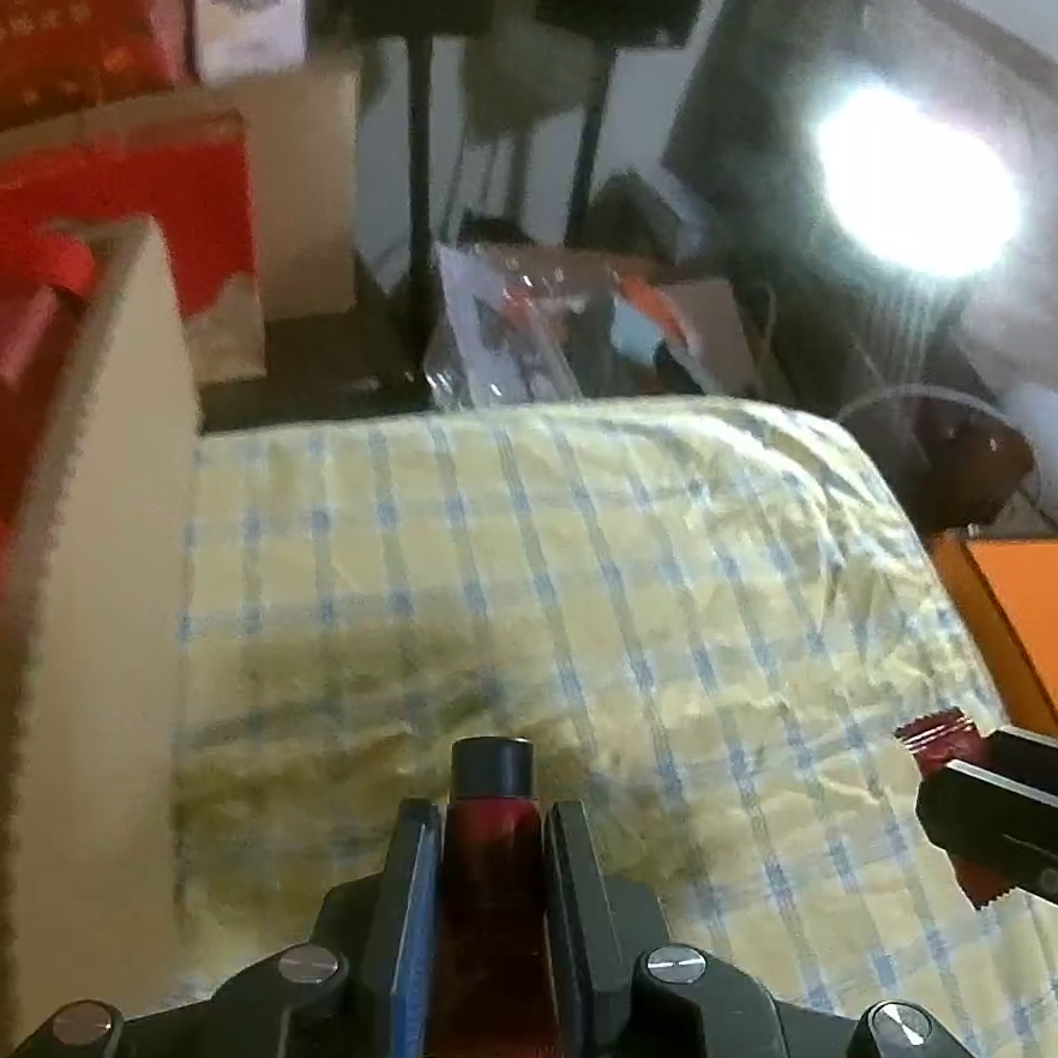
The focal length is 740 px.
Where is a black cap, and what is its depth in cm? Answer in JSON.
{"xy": [491, 764], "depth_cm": 12.0}
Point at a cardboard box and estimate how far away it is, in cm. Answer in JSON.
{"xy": [71, 840], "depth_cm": 13.9}
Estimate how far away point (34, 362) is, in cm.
18.5
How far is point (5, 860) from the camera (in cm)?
11.0
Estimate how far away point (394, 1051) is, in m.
0.066
